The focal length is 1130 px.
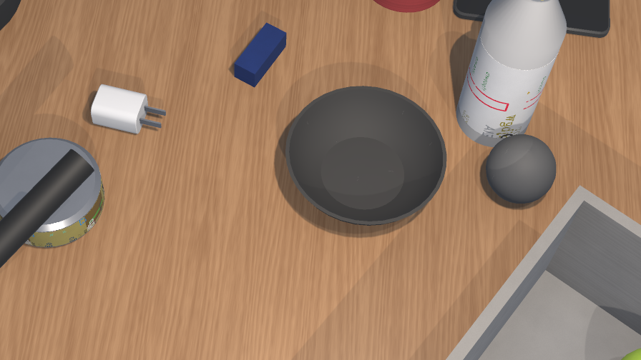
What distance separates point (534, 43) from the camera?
84.1 centimetres

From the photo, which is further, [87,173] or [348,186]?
[348,186]

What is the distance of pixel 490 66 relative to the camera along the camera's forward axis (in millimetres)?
875

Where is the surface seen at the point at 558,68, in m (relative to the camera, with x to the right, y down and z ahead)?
(0.213, -0.099, 1.007)

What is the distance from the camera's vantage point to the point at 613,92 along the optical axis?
99.7 cm

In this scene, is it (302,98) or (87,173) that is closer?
(87,173)

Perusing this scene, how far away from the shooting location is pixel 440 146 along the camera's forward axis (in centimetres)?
91.8

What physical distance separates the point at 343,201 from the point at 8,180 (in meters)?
0.267

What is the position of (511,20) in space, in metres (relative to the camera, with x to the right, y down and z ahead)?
(0.142, -0.119, 0.837)

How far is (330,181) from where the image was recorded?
0.930 meters

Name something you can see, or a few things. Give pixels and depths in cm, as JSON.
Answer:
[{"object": "block", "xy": [260, 54], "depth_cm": 97.0}, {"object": "bowl", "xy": [365, 155], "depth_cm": 94.5}, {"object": "ball", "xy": [521, 168], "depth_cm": 89.1}, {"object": "charger", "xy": [122, 109], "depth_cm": 92.7}]

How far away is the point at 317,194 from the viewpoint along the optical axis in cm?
91.3

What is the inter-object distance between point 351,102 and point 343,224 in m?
0.106

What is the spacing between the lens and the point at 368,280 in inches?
35.14

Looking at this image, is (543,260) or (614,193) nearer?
(543,260)

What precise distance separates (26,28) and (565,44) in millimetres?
482

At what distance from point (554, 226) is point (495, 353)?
0.424ft

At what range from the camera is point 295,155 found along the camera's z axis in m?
0.916
